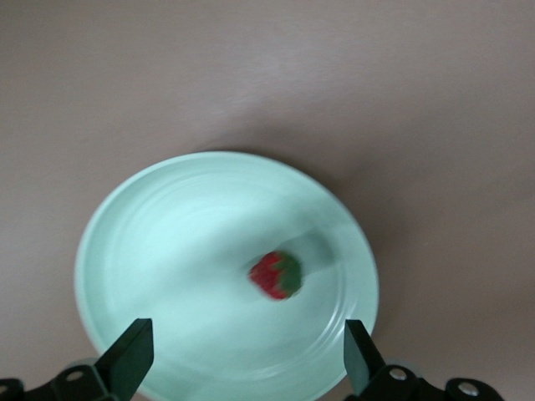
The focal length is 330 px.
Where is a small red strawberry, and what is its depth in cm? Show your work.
Position in the image: (277, 271)
Edges: (262, 258), (296, 291)
Apparent span = √((296 − 262)² + (291 − 258)²) = 47 px
True span ≈ 3.0 cm
Depth = focal length × true span ÷ apparent span = 330 × 3.0 ÷ 47 = 21.1 cm
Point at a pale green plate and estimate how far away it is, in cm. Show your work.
Position in the image: (171, 244)
Edges: (75, 276), (376, 276)
Apparent span = 376 − 75 = 301 px
True span ≈ 19.4 cm
Depth = focal length × true span ÷ apparent span = 330 × 19.4 ÷ 301 = 21.3 cm
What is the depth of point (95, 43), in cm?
19.9
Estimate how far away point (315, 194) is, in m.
0.193
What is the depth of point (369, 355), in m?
0.117
